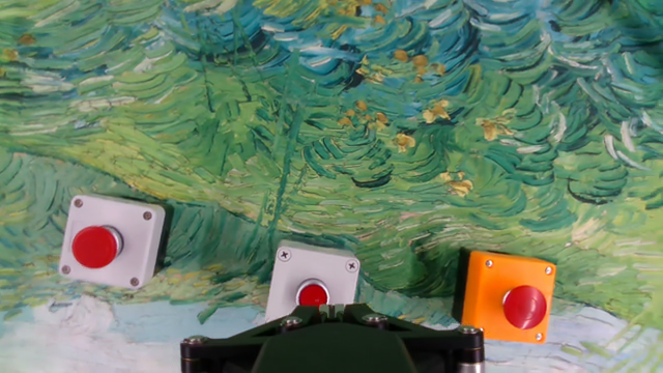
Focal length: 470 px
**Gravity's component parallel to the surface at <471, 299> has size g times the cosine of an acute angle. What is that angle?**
2°

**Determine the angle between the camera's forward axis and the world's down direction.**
5°

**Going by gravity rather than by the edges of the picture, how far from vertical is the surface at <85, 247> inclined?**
87°

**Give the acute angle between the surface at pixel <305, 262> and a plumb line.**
89°

